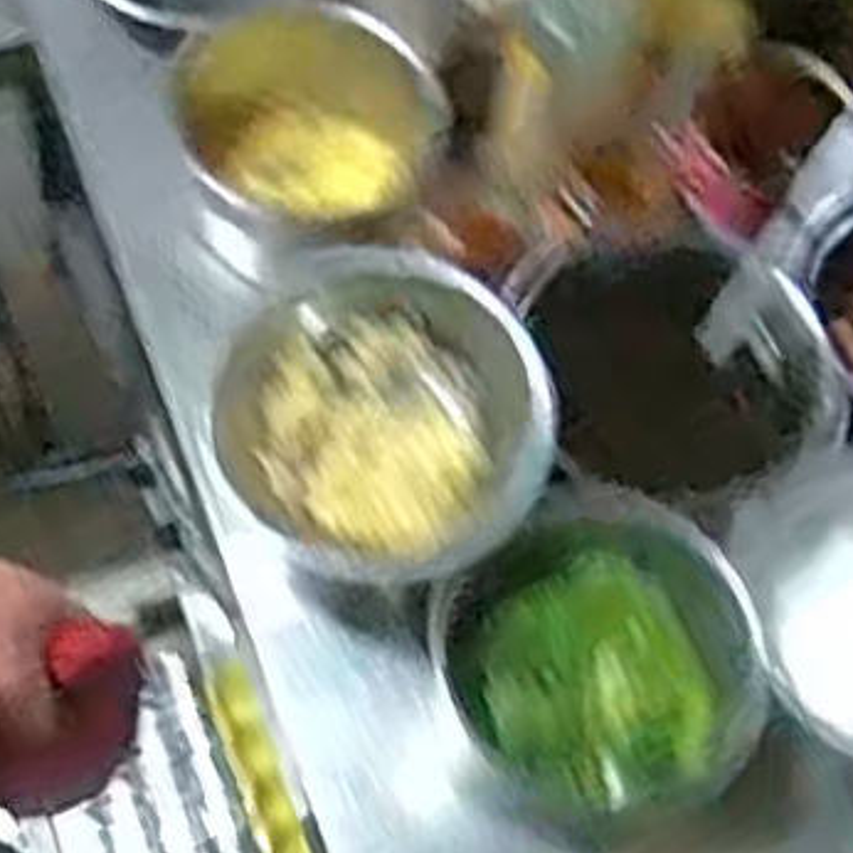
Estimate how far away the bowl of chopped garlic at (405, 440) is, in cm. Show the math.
Edge pixels: (210, 419), (559, 419)
Actual size ≈ 18.1 cm
Size in pixels = 559 − 210 = 349 px
Focal length ≈ 1410 px
Depth = focal length × actual size ÷ size in pixels = 1410 × 18.1 ÷ 349 = 73.1 cm
